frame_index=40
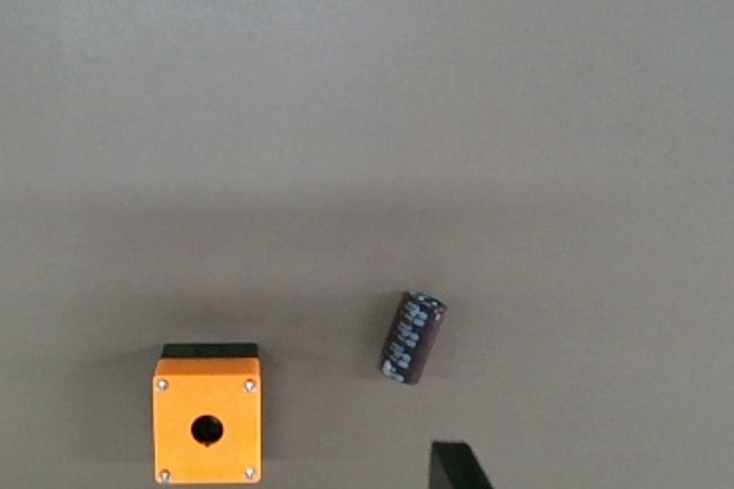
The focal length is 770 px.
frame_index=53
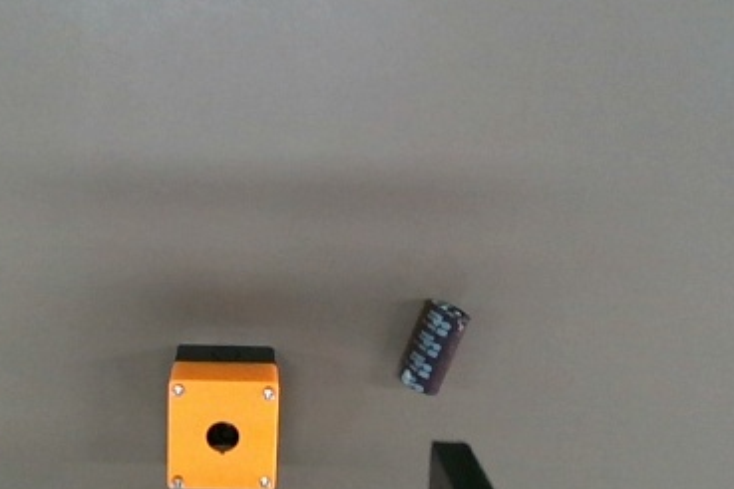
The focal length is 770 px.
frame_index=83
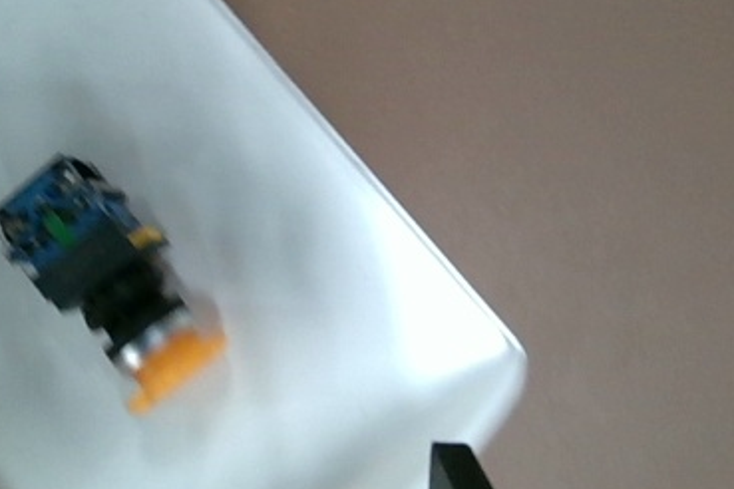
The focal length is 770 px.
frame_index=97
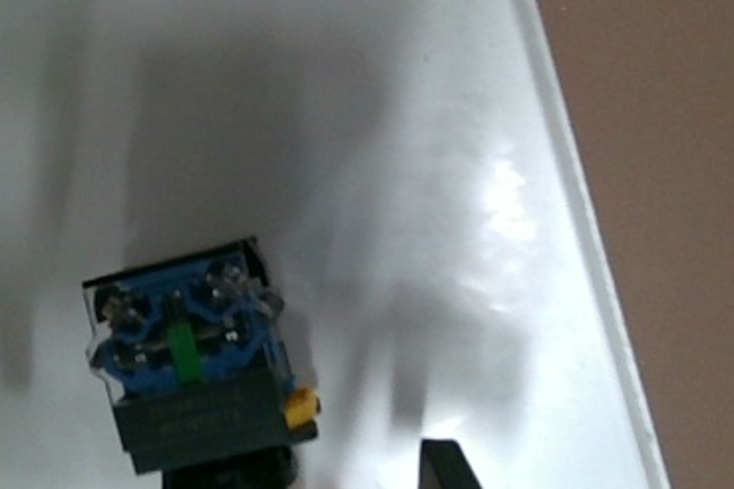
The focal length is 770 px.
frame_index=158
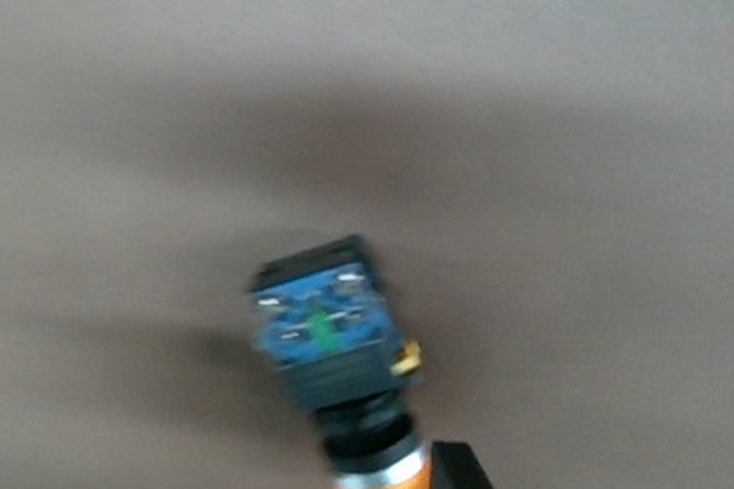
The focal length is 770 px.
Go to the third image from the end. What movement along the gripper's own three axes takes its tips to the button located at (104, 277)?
3.9 centimetres to the left, 1.9 centimetres up, 8.6 centimetres forward
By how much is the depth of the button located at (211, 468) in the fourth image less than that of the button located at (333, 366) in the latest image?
5.9 centimetres
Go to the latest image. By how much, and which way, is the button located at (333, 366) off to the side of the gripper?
3.1 centimetres to the right
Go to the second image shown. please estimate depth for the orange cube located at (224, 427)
Around 53.3 centimetres
